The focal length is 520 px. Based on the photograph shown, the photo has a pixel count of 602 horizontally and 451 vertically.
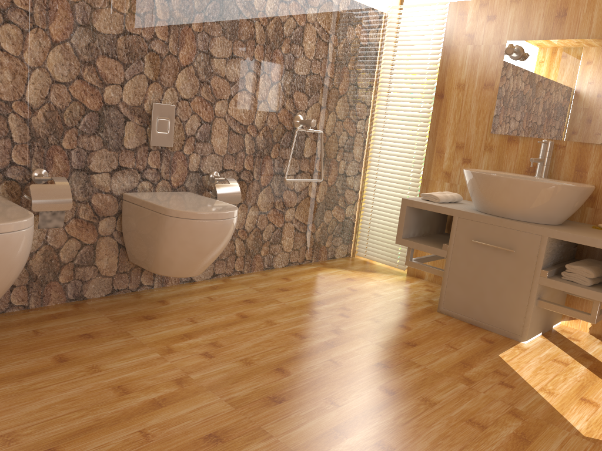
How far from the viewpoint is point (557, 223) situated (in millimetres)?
2548

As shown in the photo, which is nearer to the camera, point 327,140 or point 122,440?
point 122,440

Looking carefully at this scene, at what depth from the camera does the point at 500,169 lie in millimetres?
3050

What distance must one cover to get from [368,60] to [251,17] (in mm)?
1033

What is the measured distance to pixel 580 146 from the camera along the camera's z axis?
275 centimetres

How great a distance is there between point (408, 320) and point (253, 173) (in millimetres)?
1175

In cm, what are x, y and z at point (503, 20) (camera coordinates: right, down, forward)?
(116, -117, 298)

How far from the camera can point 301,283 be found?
305 cm

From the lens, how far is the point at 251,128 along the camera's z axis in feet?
9.47

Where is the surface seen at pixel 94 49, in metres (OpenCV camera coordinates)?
(-0.87, -0.74, 2.19)

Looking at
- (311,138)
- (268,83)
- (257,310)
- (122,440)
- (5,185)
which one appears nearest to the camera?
(122,440)

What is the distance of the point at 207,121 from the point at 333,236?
132 centimetres

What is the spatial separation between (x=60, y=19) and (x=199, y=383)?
152 cm

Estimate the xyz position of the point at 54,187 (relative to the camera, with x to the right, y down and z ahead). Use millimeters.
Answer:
(-976, -153, 2067)

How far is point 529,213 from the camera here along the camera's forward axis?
2.51 m

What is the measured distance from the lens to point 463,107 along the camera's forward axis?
318cm

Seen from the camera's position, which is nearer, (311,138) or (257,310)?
(257,310)

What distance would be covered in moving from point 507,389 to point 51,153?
2060 millimetres

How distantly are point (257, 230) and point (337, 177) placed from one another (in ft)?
2.46

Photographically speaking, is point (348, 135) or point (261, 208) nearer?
point (261, 208)

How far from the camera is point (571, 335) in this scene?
8.90 feet

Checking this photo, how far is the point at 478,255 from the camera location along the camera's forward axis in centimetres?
265

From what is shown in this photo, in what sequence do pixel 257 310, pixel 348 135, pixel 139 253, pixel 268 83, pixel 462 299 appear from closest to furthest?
1. pixel 139 253
2. pixel 257 310
3. pixel 462 299
4. pixel 268 83
5. pixel 348 135
